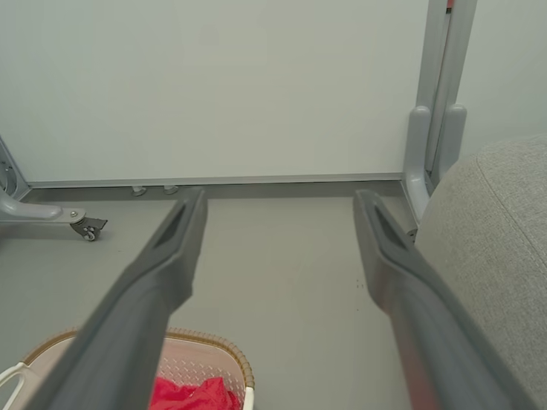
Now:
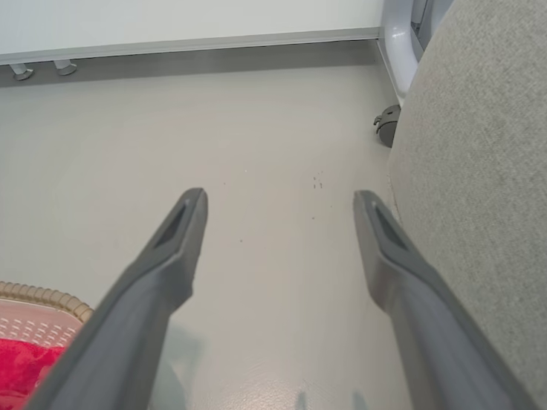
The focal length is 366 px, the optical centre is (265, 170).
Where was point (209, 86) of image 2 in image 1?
[276, 208]
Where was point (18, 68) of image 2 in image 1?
[137, 188]
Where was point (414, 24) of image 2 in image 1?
[427, 171]
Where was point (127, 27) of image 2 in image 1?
[224, 167]
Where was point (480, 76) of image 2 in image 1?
[446, 228]
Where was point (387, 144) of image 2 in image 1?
hidden
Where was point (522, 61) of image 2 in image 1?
[460, 225]
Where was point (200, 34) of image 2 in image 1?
[273, 173]
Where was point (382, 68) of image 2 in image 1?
[405, 201]
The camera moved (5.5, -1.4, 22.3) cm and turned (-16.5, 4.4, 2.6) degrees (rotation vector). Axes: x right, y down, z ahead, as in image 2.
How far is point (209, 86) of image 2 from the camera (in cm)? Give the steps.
Match in image 1: (276, 208)
Lens distortion: small
With the camera's turn undone = (276, 208) rotated by (16.5, -4.4, -2.6) degrees = (247, 102)
Disparity in x = 247 - 209 = 38 px
Pixels from centre = 247 - 265 = -18 px
Depth = (focal length * move right - pixels from centre * move ahead) / disparity = (366 * 5.5 - (-18) * 22.3) / 38 = (2013 - (-401.4)) / 38 = 2414.4 / 38 = 63.5 cm
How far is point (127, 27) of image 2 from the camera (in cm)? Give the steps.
Match in image 1: (224, 167)
Lens distortion: small
With the camera's turn undone = (224, 167) rotated by (16.5, -4.4, -2.6) degrees = (190, 60)
Disparity in x = 190 - 127 = 63 px
Pixels from centre = 190 - 265 = -75 px
Depth = (focal length * move right - pixels from centre * move ahead) / disparity = (366 * 5.5 - (-75) * 22.3) / 63 = (2013 - (-1672.5)) / 63 = 3685.5 / 63 = 58.5 cm
